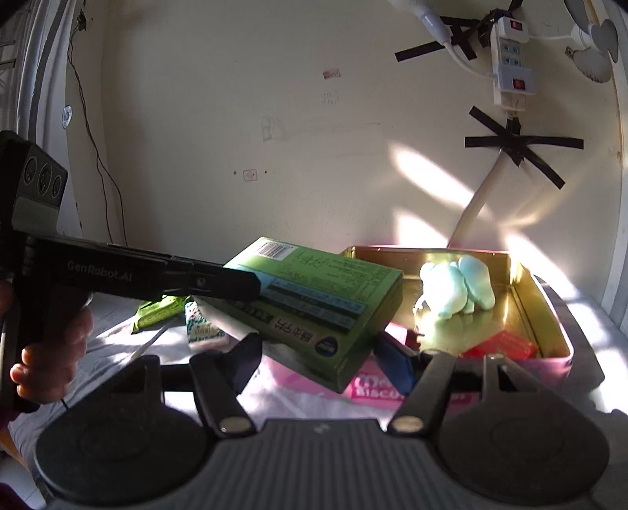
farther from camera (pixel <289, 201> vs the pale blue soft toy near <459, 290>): pixel <289, 201>
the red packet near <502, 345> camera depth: 26.4 centimetres
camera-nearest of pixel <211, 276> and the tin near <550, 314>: pixel <211, 276>
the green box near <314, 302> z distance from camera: 13.6 centimetres
